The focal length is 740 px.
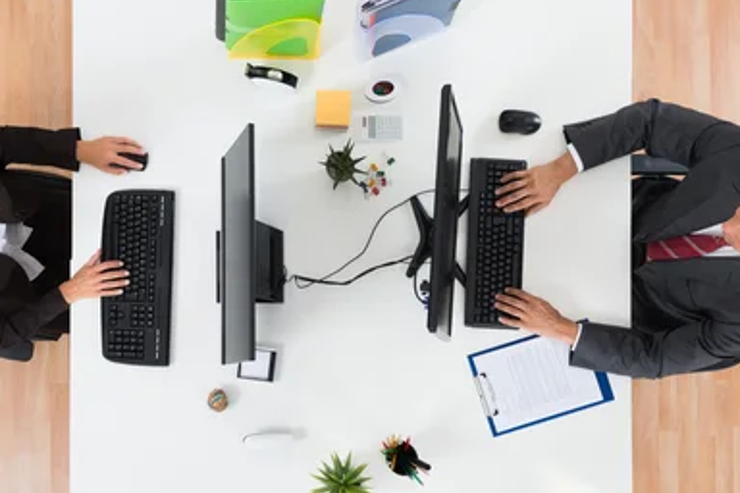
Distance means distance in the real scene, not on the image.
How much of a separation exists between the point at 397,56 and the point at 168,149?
26.9 inches

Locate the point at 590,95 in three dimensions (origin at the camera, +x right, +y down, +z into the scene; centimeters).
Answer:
(61, -42, 207)

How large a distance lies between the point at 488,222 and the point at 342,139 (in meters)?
0.45

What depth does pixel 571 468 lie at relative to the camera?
2047 mm

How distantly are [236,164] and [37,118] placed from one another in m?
1.52

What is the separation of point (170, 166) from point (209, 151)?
0.11m

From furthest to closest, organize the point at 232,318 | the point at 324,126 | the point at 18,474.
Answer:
the point at 18,474 → the point at 324,126 → the point at 232,318

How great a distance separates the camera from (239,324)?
1.67 m

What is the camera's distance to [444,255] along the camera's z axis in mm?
1735

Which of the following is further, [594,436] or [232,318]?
[594,436]

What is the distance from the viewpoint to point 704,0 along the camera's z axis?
115 inches

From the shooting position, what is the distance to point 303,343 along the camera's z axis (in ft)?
6.60

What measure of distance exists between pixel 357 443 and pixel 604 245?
0.85 meters

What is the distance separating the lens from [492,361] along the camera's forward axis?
6.67 feet

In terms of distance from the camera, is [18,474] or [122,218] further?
[18,474]

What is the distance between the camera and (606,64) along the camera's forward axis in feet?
6.79

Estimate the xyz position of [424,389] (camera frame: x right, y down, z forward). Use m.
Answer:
(0.14, 0.38, 2.03)

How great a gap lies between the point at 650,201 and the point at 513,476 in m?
0.88

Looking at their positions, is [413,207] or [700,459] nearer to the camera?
[413,207]

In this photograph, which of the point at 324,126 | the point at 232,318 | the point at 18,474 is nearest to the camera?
the point at 232,318

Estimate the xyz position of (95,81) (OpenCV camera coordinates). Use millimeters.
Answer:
(-759, -454, 1989)

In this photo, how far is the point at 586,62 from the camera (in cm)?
207

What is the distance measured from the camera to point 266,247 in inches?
76.3
